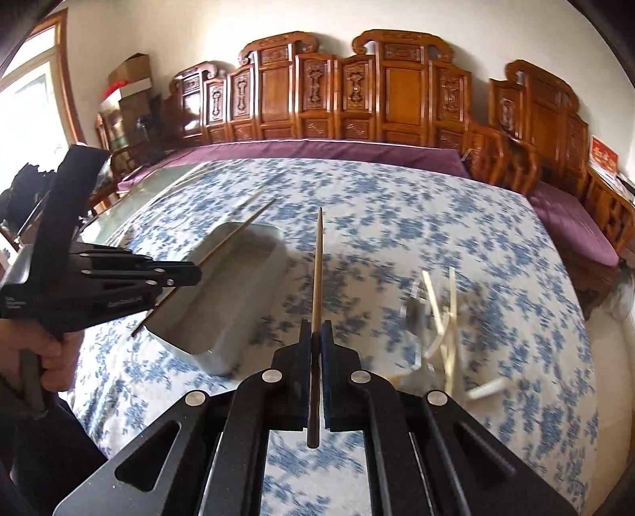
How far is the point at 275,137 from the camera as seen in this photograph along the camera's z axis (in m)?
1.311

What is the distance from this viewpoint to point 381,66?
926 millimetres

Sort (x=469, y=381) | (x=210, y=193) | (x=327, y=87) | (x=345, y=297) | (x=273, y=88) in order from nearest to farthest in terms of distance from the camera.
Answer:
1. (x=469, y=381)
2. (x=345, y=297)
3. (x=210, y=193)
4. (x=327, y=87)
5. (x=273, y=88)

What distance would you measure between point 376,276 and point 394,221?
0.142 metres

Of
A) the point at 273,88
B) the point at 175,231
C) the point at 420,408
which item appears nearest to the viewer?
the point at 420,408

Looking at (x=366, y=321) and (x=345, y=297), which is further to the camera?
(x=345, y=297)

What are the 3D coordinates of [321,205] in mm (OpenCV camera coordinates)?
(9, -104, 479)

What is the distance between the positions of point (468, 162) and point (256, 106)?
47.16 inches

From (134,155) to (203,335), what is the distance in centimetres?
180.8

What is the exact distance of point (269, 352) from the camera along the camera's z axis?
0.260 meters

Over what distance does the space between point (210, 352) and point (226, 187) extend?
19.31 inches

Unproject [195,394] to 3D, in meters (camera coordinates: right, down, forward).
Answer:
(-0.041, 0.045, 0.065)

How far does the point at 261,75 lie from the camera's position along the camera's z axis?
113.6 cm

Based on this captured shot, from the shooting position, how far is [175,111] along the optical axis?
1417 mm

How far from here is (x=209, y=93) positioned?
4.212 ft

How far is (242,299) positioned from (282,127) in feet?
4.265

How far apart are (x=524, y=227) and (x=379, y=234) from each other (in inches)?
13.98

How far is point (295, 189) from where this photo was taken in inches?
21.16

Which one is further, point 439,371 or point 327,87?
point 327,87

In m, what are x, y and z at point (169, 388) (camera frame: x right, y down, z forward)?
(-0.177, 0.154, 0.224)

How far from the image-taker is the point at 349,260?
0.358 metres

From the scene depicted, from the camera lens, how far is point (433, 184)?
52.9cm

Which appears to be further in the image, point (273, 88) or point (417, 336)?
point (273, 88)
